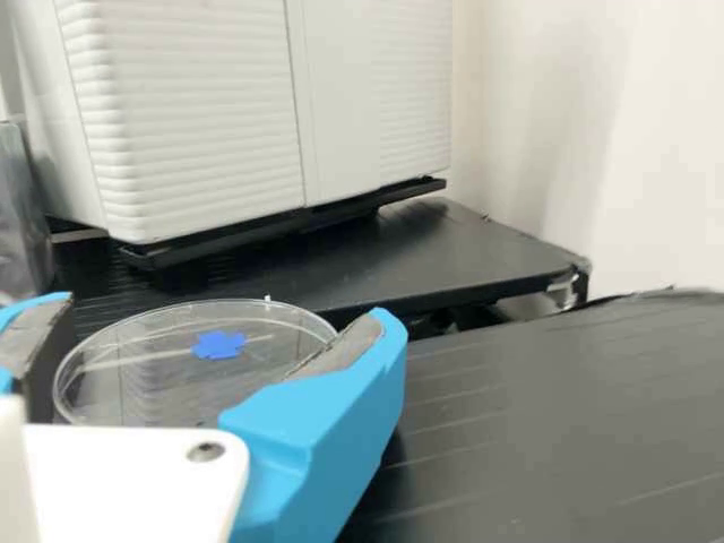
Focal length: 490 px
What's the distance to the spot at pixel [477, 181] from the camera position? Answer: roughly 21.5 in
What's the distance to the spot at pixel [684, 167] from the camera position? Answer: roughly 13.8 in
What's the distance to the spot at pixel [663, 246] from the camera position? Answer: roughly 14.6 in
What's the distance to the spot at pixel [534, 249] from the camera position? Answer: roughly 13.9 in
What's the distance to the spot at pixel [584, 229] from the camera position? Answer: roughly 16.8 in
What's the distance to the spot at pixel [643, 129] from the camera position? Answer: roughly 14.5 in
